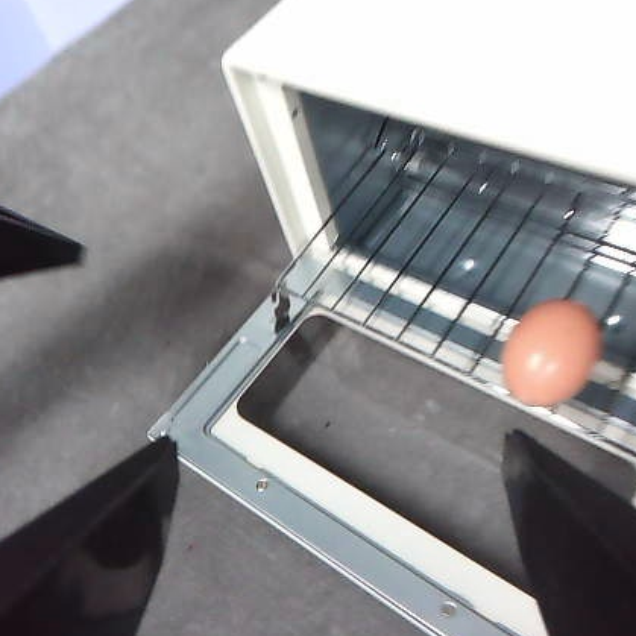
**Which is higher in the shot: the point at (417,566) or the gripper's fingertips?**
the gripper's fingertips

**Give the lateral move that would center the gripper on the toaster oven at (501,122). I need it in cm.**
right by 6.7 cm

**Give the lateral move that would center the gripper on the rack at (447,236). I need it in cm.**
right by 7.7 cm

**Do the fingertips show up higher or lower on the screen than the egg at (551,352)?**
lower

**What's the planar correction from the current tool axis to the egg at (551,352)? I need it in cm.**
right by 10.3 cm and down by 7.7 cm

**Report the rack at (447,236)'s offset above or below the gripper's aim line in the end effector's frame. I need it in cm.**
down by 7.0 cm

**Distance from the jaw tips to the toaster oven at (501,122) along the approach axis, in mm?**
approx. 189 mm

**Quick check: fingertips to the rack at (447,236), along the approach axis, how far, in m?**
approx. 0.372 m

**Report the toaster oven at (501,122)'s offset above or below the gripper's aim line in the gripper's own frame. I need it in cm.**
up by 3.4 cm

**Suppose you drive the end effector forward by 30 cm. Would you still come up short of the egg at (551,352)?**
no

